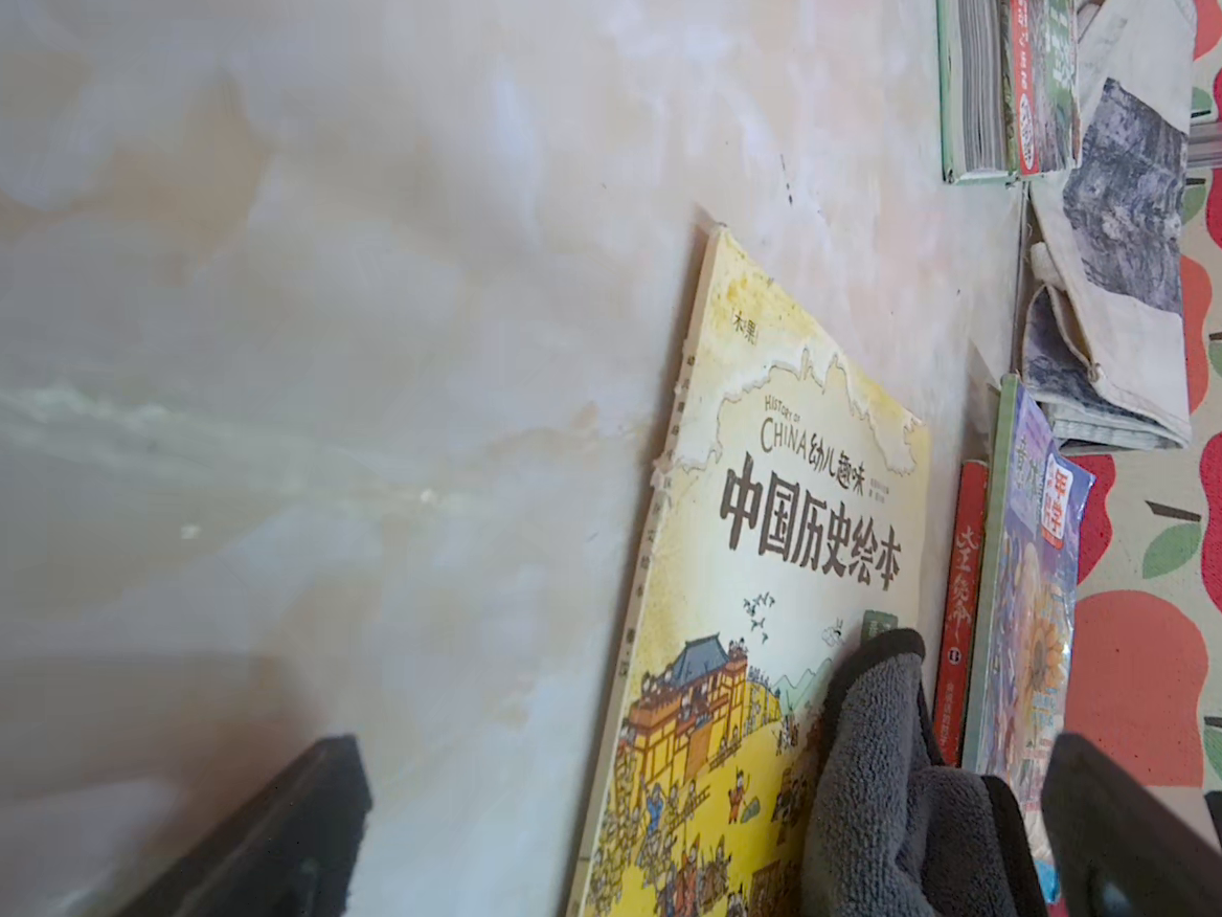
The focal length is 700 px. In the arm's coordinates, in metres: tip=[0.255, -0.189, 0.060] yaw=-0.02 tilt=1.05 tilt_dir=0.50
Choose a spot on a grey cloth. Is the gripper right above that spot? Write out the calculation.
Grey cloth: at (895, 839)
Going straight down, the gripper lands at: (472, 675)
Offset right in the picture ~ 0.126 m
Offset up in the picture ~ -0.086 m
Picture right, in the arm's axes = (cos(yaw), sin(yaw)) = (cos(-0.02), sin(-0.02)) = (1.000, -0.020)
Picture up, in the arm's axes = (-sin(yaw), cos(yaw)) = (0.020, 1.000)
Move = offset right * picture right + offset up * picture up = 0.126 * (1.000, -0.020) + (-0.086) * (0.020, 1.000) = (0.124, -0.089) m
New position = tip + move = (0.255, -0.189) + (0.124, -0.089) = (0.379, -0.278) m
Distance to move = sqrt(0.124**2 + (-0.089)**2) = 0.153 m
Lined up (within 0.02 m)? 0.153 >= 0.02, so no
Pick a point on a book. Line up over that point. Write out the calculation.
Book: at (783, 542)
Going straight down, the gripper lands at: (472, 675)
Offset right in the picture ~ 0.114 m
Offset up in the picture ~ -0.004 m
Picture right, in the arm's axes = (cos(yaw), sin(yaw)) = (cos(-0.02), sin(-0.02)) = (1.000, -0.020)
Picture up, in the arm's axes = (-sin(yaw), cos(yaw)) = (0.020, 1.000)
Move = offset right * picture right + offset up * picture up = 0.114 * (1.000, -0.020) + (-0.004) * (0.020, 1.000) = (0.114, -0.006) m
New position = tip + move = (0.255, -0.189) + (0.114, -0.006) = (0.369, -0.195) m
Distance to move = sqrt(0.114**2 + (-0.006)**2) = 0.114 m
Lined up to begin with (within 0.02 m)? 0.114 >= 0.02, so no
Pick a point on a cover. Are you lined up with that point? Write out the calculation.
Cover: at (1041, 490)
Going straight down, the gripper lands at: (472, 675)
Offset right in the picture ~ 0.413 m
Offset up in the picture ~ -0.033 m (measured parallel to the ground, though from here the point appears above the landing spot)
Picture right, in the arm's axes = (cos(yaw), sin(yaw)) = (cos(-0.02), sin(-0.02)) = (1.000, -0.020)
Picture up, in the arm's axes = (-sin(yaw), cos(yaw)) = (0.020, 1.000)
Move = offset right * picture right + offset up * picture up = 0.413 * (1.000, -0.020) + (-0.033) * (0.020, 1.000) = (0.412, -0.041) m
New position = tip + move = (0.255, -0.189) + (0.412, -0.041) = (0.667, -0.230) m
Distance to move = sqrt(0.412**2 + (-0.041)**2) = 0.414 m
Lined up (within 0.02 m)? 0.414 >= 0.02, so no
